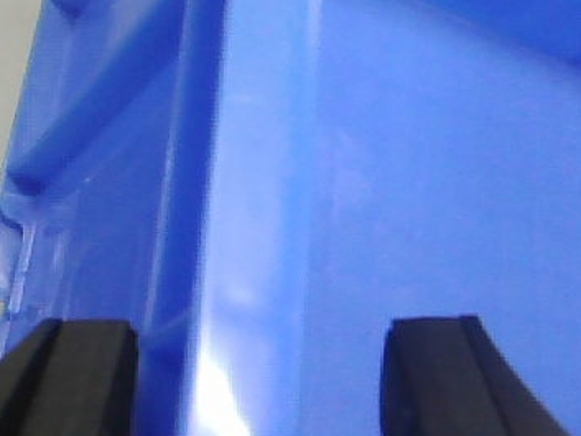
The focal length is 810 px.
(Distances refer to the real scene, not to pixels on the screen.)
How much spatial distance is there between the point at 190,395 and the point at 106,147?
0.105 m

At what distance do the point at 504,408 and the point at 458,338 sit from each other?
0.013 m

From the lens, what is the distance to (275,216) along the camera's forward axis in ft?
0.318

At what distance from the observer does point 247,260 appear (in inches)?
4.55

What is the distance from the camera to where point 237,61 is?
10.1 centimetres

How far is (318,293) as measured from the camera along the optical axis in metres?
0.359

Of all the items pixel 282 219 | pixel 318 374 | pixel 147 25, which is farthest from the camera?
pixel 318 374

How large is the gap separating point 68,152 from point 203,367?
0.450ft

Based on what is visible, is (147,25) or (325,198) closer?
(147,25)

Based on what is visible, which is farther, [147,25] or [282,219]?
[147,25]

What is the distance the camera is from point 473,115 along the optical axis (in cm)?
35.4

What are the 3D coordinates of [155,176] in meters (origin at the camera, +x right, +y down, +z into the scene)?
(-0.028, -0.008, 0.165)

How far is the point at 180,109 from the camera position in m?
0.128

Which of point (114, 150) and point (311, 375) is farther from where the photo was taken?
point (311, 375)

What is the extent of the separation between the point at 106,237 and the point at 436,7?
21.7 cm

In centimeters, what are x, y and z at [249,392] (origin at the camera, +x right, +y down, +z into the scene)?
(-0.5, 2.3, 10.9)

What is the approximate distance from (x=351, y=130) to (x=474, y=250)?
0.076 metres

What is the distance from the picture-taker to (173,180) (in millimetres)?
123

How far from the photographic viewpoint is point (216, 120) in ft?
0.338

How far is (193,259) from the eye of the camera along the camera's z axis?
114 millimetres

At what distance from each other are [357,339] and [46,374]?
226 mm

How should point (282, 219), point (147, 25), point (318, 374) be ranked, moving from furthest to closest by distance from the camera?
point (318, 374), point (147, 25), point (282, 219)

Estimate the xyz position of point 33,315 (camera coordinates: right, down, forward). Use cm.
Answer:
(-8.2, 3.1, 26.2)
